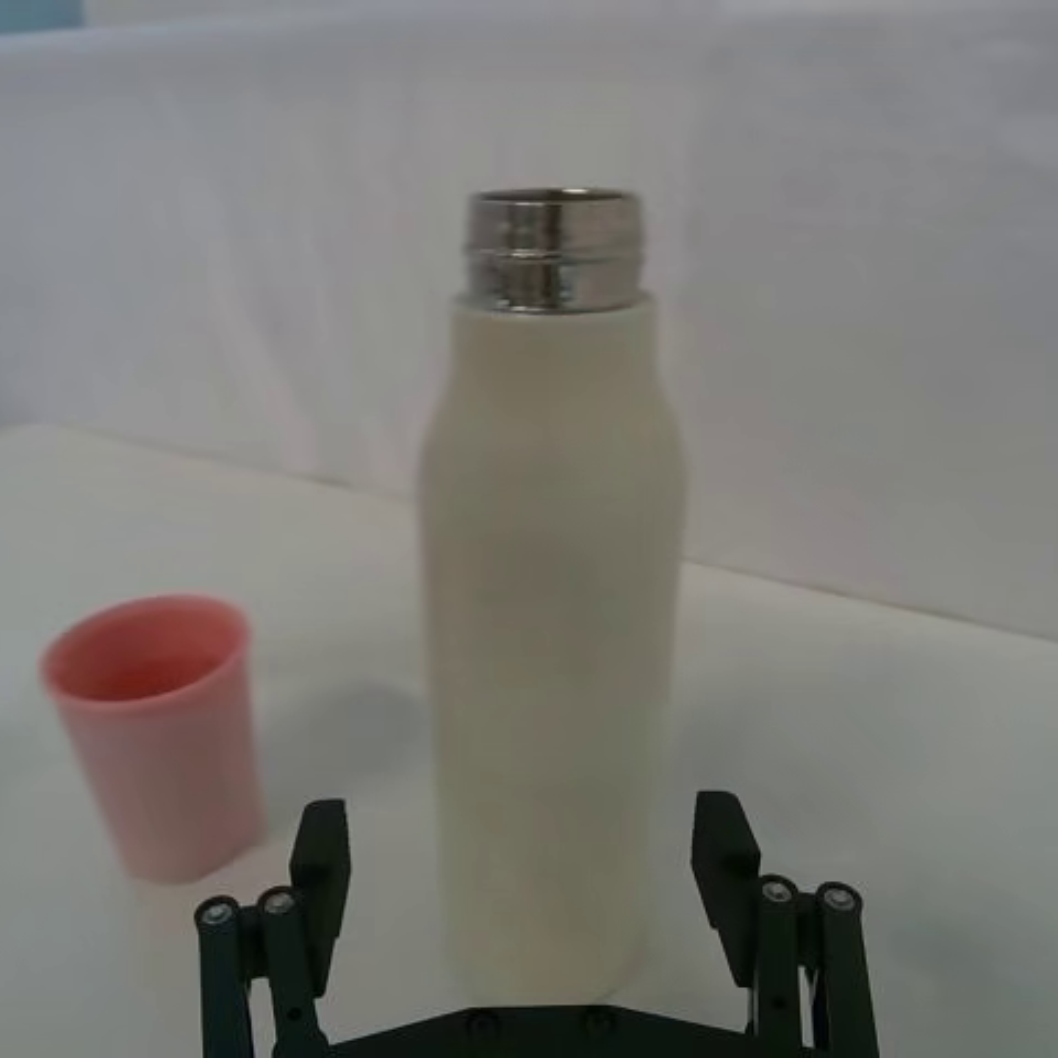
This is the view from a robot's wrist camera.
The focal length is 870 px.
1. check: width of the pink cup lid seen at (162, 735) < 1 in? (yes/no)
No.
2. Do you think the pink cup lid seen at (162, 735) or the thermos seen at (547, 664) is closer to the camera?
The thermos.
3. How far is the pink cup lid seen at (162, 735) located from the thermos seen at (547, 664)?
14.0 cm.
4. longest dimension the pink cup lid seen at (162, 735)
10.1 cm.
